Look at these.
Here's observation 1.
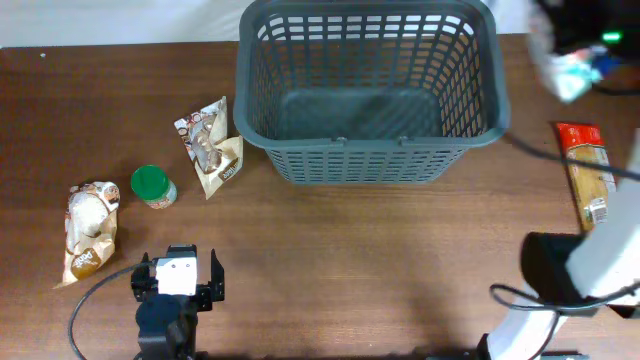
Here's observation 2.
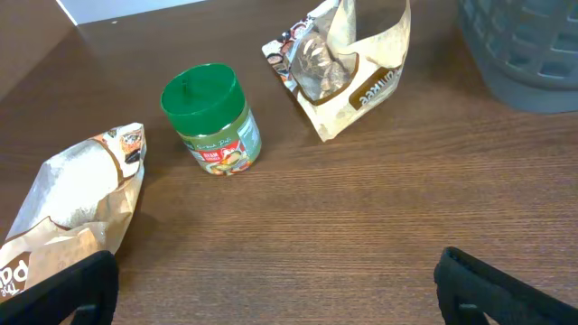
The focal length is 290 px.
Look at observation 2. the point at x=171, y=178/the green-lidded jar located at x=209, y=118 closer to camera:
The green-lidded jar located at x=209, y=118
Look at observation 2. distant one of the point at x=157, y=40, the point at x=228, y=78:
The point at x=157, y=40
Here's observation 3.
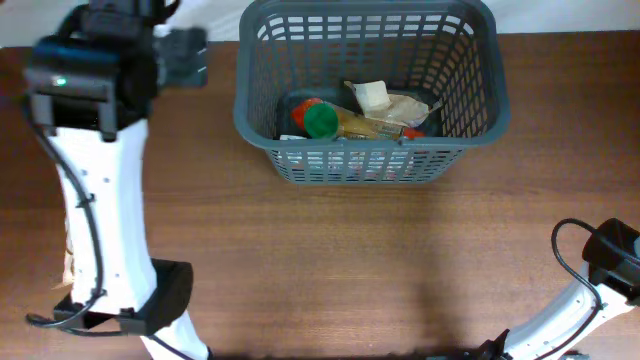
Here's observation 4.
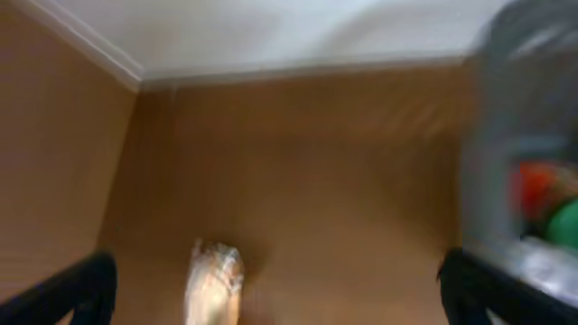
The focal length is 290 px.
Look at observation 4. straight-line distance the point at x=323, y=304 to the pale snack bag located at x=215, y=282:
18.1 cm
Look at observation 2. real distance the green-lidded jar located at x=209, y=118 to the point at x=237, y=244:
10.3 cm
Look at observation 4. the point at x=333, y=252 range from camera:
48.6 cm
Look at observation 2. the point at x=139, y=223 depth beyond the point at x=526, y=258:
7.9 cm
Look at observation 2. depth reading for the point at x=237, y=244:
24.0 cm
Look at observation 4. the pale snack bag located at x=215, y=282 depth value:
48.5 cm
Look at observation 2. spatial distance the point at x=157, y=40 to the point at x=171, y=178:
32.6 cm
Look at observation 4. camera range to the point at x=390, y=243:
46.6 cm
